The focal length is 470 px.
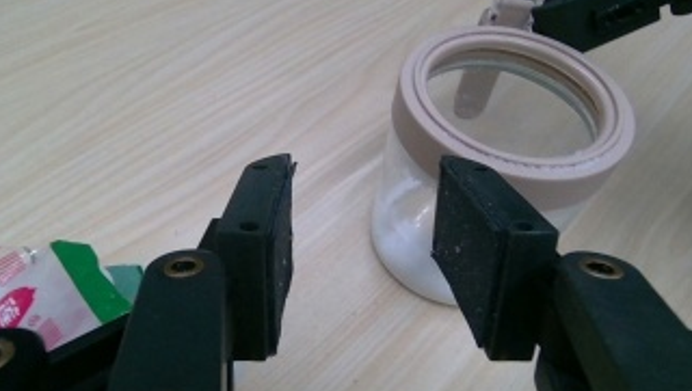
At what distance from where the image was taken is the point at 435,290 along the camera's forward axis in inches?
8.13

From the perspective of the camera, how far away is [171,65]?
30.1cm

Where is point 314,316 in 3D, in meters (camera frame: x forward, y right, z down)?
(0.204, -0.014, 0.053)

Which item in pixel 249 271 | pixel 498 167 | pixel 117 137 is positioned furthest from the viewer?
pixel 117 137

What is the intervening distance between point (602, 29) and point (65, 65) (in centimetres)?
30.1

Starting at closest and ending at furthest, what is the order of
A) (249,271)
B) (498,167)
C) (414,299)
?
1. (249,271)
2. (498,167)
3. (414,299)

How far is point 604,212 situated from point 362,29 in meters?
0.200

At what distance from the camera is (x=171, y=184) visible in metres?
0.243

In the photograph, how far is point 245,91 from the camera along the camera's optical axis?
29.0 centimetres

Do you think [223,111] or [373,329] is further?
[223,111]

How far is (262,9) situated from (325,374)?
0.269m

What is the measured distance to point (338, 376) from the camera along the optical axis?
0.189m

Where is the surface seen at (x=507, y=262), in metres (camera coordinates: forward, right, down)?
(0.079, 0.027, 0.011)

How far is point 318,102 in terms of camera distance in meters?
0.289

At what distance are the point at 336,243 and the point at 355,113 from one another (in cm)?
9.3

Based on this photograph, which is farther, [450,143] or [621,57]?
[621,57]

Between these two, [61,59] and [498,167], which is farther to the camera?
[61,59]

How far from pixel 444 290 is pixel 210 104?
0.571 feet

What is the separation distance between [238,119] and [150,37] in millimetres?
106

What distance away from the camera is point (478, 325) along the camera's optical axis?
0.087 m

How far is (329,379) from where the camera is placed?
188mm

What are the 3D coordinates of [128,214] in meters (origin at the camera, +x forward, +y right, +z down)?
(0.229, -0.108, 0.010)

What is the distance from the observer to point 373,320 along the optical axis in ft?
0.672
